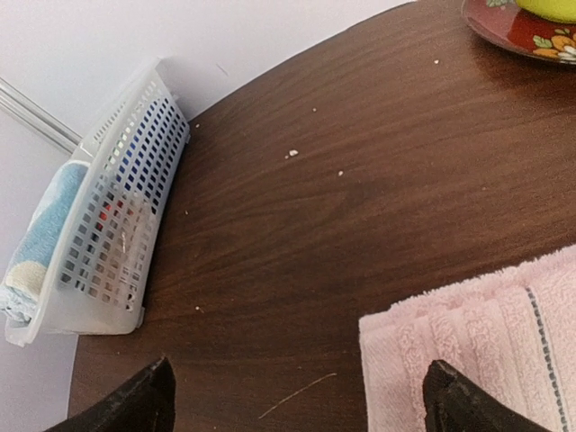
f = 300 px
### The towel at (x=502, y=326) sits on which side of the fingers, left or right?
right

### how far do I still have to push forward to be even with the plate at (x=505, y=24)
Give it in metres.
0.150 metres

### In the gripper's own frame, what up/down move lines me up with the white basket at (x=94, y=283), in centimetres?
4.0 centimetres down

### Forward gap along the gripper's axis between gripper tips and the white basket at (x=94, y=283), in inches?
4.0 inches

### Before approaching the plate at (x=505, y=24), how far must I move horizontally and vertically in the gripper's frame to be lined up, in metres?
0.161 metres to the right; 0.162 metres up

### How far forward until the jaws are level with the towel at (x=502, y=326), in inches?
0.4 inches

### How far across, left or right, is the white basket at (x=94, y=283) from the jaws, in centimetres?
16.4 centimetres to the left

